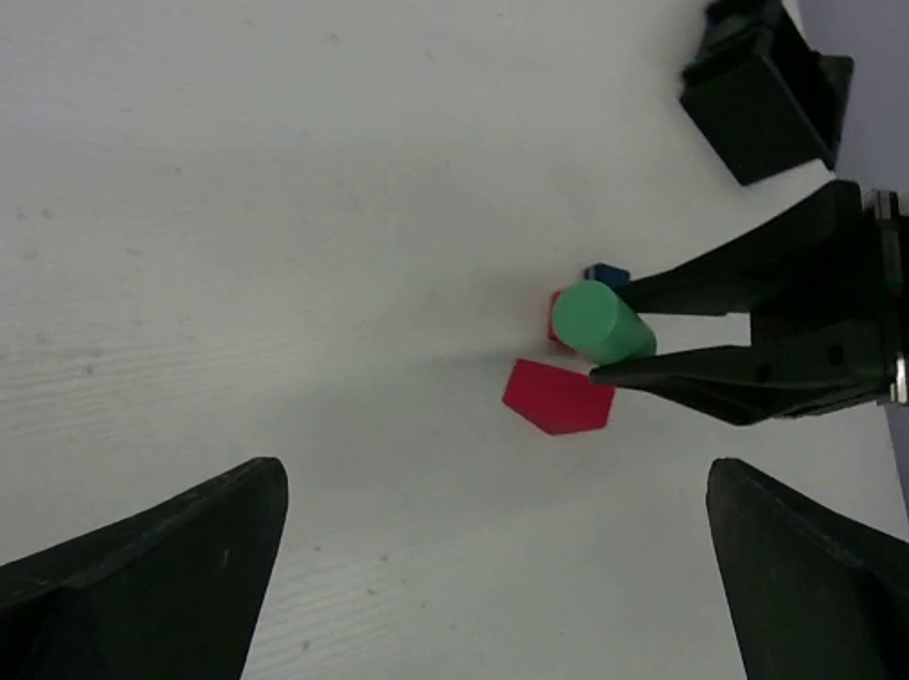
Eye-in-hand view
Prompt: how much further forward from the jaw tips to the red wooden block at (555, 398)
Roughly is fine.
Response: 7 inches

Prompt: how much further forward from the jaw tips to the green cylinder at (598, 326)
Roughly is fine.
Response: 5 inches

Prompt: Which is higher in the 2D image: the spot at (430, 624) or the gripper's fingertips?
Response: the gripper's fingertips

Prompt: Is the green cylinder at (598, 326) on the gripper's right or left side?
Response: right

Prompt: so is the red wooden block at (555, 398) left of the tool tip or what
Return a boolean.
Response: false

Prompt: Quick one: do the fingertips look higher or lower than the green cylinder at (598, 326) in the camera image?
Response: lower

